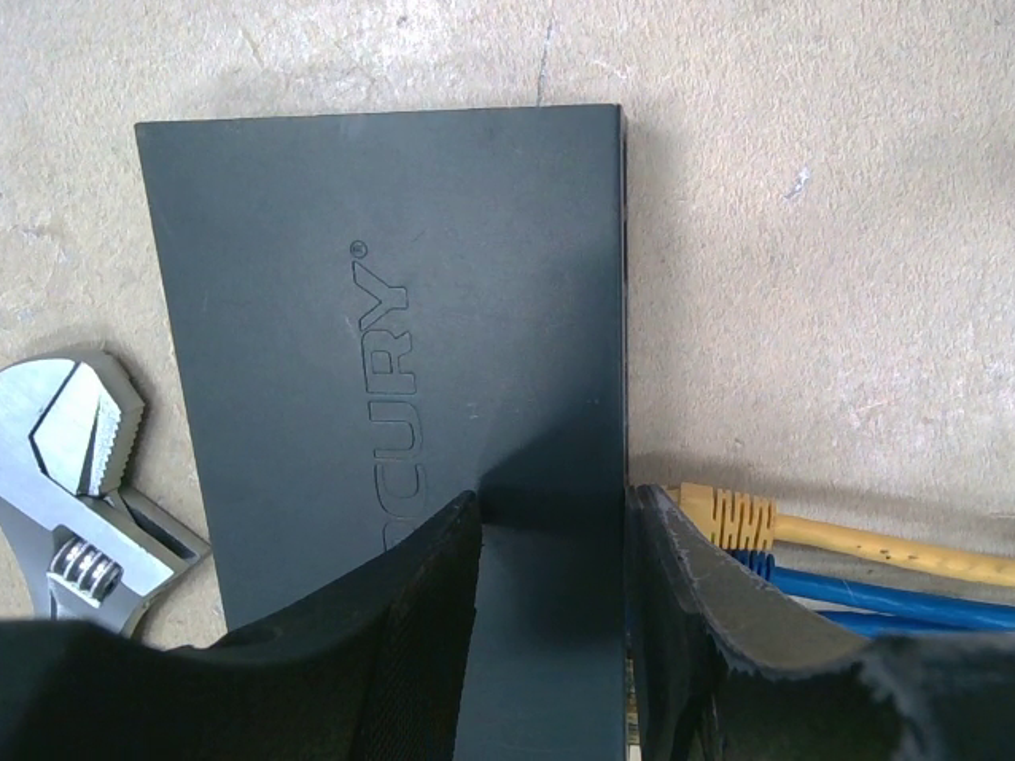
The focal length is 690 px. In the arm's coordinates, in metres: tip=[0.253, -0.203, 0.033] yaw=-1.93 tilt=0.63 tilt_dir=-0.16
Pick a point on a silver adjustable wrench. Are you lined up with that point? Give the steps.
Silver adjustable wrench: at (46, 419)
Where the gripper would land if lowered straight down: (562, 497)
Error right in the image ≈ -0.134 m
Error up in the image ≈ 0.009 m
Image right, in the arm's axes = (cos(yaw), sin(yaw)) = (cos(-1.93), sin(-1.93)) = (-0.352, -0.936)
Image up, in the arm's axes = (-sin(yaw), cos(yaw)) = (0.936, -0.352)
Move = error right · image right + error up · image up = -0.134 · (-0.352, -0.936) + 0.009 · (0.936, -0.352) = (0.056, 0.122) m
New position = tip + move = (0.253, -0.203) + (0.056, 0.122) = (0.309, -0.081) m
Length of the move = √(0.056² + 0.122²) = 0.134 m
Lined up (within 0.02 m)? 0.134 ≥ 0.02, so no
